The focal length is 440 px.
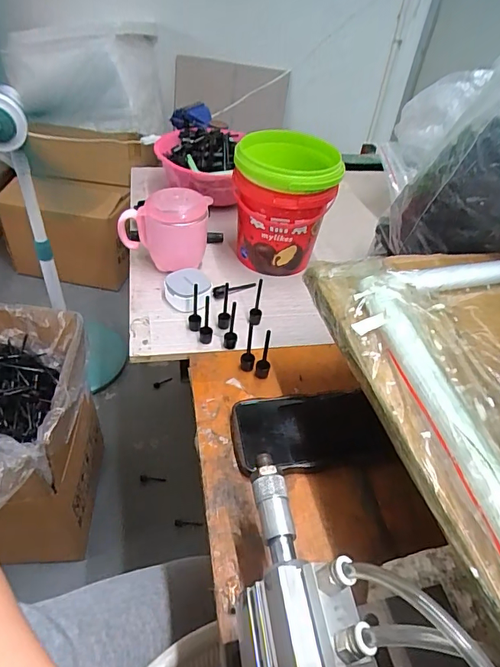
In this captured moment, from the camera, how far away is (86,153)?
3.296 ft

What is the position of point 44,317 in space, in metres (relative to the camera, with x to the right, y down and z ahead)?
(-0.416, -0.032, 0.893)

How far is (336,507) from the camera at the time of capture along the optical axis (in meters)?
0.376

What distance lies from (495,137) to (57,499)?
877 millimetres

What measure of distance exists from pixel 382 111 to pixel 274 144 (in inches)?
55.86

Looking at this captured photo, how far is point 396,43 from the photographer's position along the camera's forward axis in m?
1.522

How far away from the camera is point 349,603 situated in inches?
9.55

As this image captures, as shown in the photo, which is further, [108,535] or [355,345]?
[108,535]

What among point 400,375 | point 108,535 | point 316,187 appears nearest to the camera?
point 400,375

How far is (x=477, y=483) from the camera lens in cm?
23.5

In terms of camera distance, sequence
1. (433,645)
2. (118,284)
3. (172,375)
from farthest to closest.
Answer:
(118,284) → (172,375) → (433,645)

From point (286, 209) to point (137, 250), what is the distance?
21.7 centimetres

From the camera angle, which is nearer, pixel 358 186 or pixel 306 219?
pixel 306 219

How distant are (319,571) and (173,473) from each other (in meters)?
0.951

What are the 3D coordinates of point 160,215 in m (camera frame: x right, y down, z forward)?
(-0.107, -0.142, 0.528)

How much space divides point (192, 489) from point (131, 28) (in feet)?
4.566

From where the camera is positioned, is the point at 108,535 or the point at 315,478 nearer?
the point at 315,478

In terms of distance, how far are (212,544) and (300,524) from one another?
0.244 feet

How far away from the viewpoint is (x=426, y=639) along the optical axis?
20.9 cm

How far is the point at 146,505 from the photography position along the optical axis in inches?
43.54

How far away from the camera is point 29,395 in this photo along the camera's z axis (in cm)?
87.0

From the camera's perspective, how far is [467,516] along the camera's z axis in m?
0.230

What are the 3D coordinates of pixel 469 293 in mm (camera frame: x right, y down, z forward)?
(189, -35, 381)
